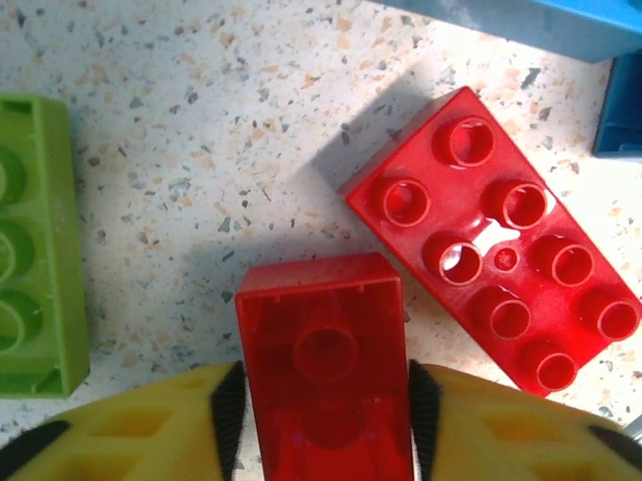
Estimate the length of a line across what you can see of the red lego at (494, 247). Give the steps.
True size ≈ 3.1 cm
Edge pixels: (435, 296), (556, 197)
Size in pixels = √((556 - 435)² + (296 - 197)²) = 156 px
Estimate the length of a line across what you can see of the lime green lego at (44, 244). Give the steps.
True size ≈ 6.3 cm
Edge pixels: (44, 99), (44, 397)
Size in pixels = 397 - 99 = 298 px
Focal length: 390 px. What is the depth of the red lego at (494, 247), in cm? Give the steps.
Depth = focal length · true size / size in pixels = 390 · 3.1 / 156 = 7.8 cm
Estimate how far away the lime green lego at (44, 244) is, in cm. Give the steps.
Depth = focal length · true size / size in pixels = 390 · 6.3 / 298 = 8.2 cm
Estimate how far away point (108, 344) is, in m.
0.098
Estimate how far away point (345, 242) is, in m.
0.096
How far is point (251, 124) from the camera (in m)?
0.089
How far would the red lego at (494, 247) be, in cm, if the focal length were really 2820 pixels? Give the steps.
Depth = focal length · true size / size in pixels = 2820 · 3.1 / 156 = 56.0 cm
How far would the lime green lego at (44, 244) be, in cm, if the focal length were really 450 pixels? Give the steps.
Depth = focal length · true size / size in pixels = 450 · 6.3 / 298 = 9.5 cm
